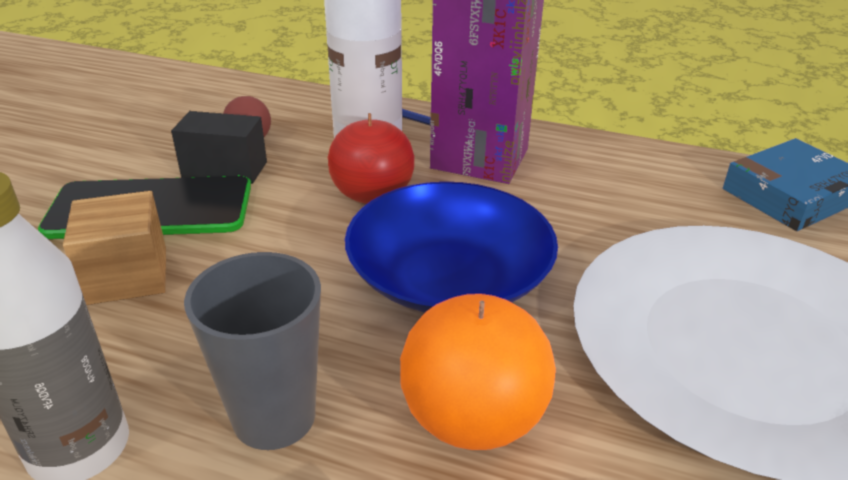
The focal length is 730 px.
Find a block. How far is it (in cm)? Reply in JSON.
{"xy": [219, 145], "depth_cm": 59.0}
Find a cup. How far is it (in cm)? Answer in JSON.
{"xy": [264, 363], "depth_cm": 34.2}
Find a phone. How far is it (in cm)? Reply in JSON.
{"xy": [172, 199], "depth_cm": 57.2}
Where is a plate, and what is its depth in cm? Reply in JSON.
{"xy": [726, 344], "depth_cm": 45.4}
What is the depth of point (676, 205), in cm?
58.8
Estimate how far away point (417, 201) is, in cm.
54.7
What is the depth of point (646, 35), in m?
2.761
